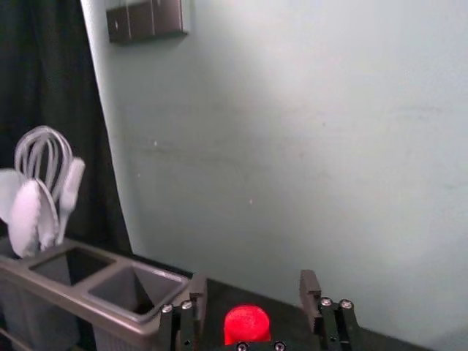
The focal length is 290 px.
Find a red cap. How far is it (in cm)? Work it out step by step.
Location: (246, 322)
Endpoints: (223, 325), (269, 323)
Apparent size = √((269 − 223)² + (325 − 323)²) = 46 px
True size ≈ 2.9 cm
Distance = focal length × true size / apparent size = 290 × 2.9 / 46 = 18.3 cm
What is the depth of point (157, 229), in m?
0.965
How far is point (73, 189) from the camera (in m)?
0.271
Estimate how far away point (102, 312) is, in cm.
19.1
